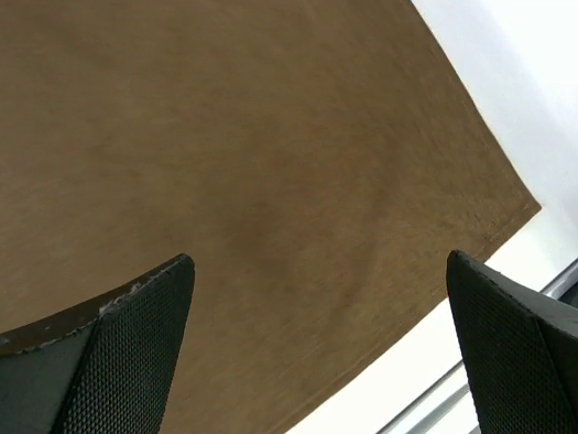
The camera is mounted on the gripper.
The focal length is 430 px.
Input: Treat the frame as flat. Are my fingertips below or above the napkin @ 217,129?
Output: Below.
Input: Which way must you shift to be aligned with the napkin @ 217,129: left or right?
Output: Left.
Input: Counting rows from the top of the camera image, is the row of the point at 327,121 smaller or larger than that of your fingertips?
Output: Smaller.
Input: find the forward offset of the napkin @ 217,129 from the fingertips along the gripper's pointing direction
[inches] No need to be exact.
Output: 6 in.
